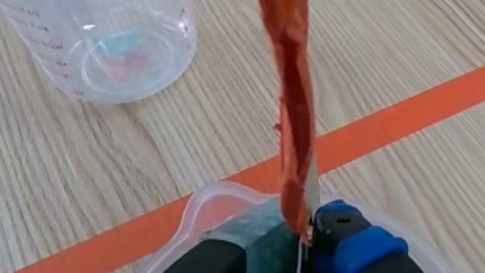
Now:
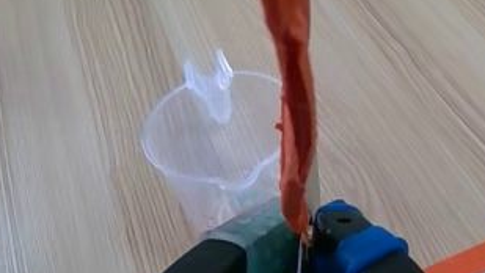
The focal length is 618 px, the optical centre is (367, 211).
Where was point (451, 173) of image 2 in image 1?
[387, 10]
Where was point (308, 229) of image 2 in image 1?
on the gripper
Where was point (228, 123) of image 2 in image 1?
out of view
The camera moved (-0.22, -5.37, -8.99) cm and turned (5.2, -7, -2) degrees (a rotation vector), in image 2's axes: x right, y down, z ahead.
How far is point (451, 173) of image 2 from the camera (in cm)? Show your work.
Same point in image 1: (387, 10)
Lens distortion: small
With the camera's turn undone = (387, 10) rotated by (-5.2, 7, 2) degrees = (468, 71)
Disparity in y = 71 - 173 = -102 px
Pixels from centre = 71 - 211 = -140 px
Depth = (focal length × move down - pixels from centre × move ahead) / disparity = (618 × (-5.37) - (-140) × (-8.99)) / (-102) = (-3318.66 - 1258.6) / (-102) = -4577.26 / (-102) = 44.9 cm
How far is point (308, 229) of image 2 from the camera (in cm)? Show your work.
Same point in image 1: it moves with the camera, so can't triangulate
Depth by eye ≈ 11.2 cm
